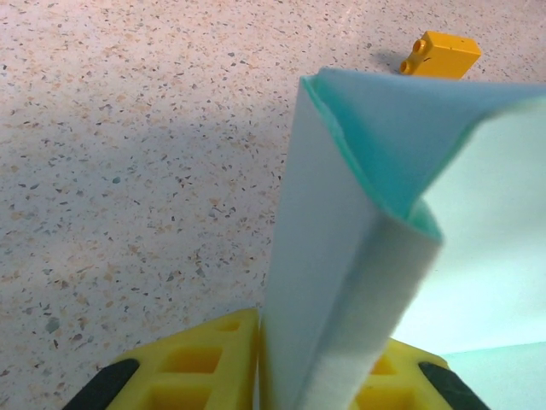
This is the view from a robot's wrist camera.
The tiny orange-yellow brick at <441, 53> lies to the gripper's right.
To be level with the tiny orange-yellow brick at <441, 53>, the gripper must still advance 17 cm.
Seen from the camera, the paper box at <341, 257> lies at a depth of 5 cm.
The lateral and vertical move bringing the gripper in line with the paper box at <341, 257> is 1 cm to the right and 4 cm up.
